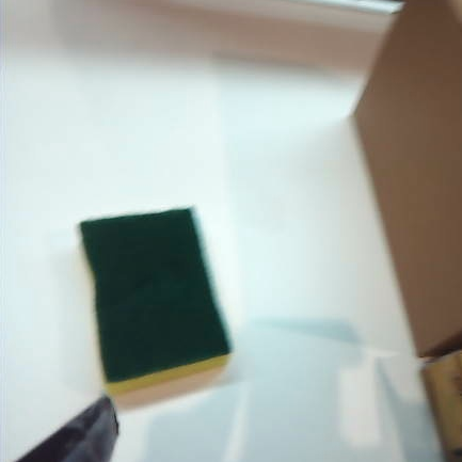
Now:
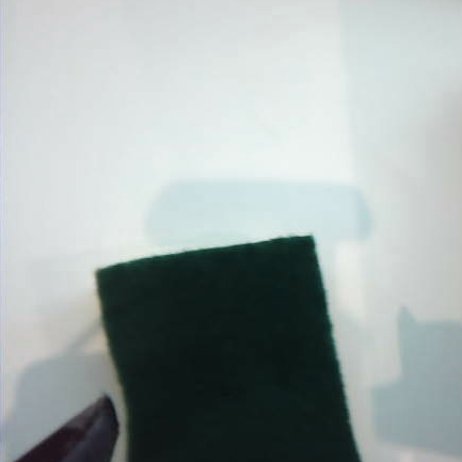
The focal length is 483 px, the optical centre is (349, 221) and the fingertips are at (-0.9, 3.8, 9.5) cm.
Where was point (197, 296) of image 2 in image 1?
[128, 235]
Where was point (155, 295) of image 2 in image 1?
[106, 233]
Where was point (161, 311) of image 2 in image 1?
[110, 240]
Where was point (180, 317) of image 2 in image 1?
[119, 243]
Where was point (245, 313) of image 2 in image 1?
[154, 243]
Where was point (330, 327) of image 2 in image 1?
[200, 251]
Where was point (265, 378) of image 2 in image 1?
[165, 273]
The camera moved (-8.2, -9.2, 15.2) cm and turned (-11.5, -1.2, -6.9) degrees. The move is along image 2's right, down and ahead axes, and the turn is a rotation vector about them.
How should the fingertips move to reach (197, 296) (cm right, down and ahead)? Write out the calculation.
Same point in image 1: (128, 235)
Lens distortion: small
With the camera's turn undone = (128, 235) rotated by (11.5, 1.2, 6.9) degrees = (142, 111)
Shift in y = 111 - 296 = -185 px
Pixels from centre = 111 - 221 = -110 px
Depth = (focal length * move down - pixels from centre * move ahead) / shift = (483 * (-9.2) - (-110) * 15.2) / (-185) = (-4443.6 - (-1672)) / (-185) = -2771.6 / (-185) = 15.0 cm
Right of the camera = (x - centre x) * depth / focal length = (197 - 349) * 15.0 / 483 = -4.7 cm
Down from the camera = (y - centre y) * depth / focal length = (296 - 221) * 15.0 / 483 = 2.3 cm
From the fingertips = (right, down, depth) - fingertips = (-4.7, 2.3, 15.0) - (-0.9, 3.8, 9.5) = (-3.8, -1.5, 5.5) cm
Between the fingers? no
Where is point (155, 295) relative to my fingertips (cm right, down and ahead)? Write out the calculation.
Same point in image 1: (106, 233)
Lens distortion: small
With the camera's turn undone = (106, 233) rotated by (11.5, 1.2, 6.9) degrees = (120, 106)
Shift in y = 106 - 295 = -189 px
Pixels from centre = 106 - 221 = -115 px
Depth = (focal length * move down - pixels from centre * move ahead) / shift = (483 * (-9.2) - (-115) * 15.2) / (-189) = (-4443.6 - (-1748)) / (-189) = -2695.6 / (-189) = 14.3 cm
Right of the camera = (x - centre x) * depth / focal length = (155 - 349) * 14.3 / 483 = -5.7 cm
Down from the camera = (y - centre y) * depth / focal length = (295 - 221) * 14.3 / 483 = 2.2 cm
From the fingertips = (right, down, depth) - fingertips = (-5.7, 2.2, 14.3) - (-0.9, 3.8, 9.5) = (-4.8, -1.6, 4.8) cm
Between the fingers? no
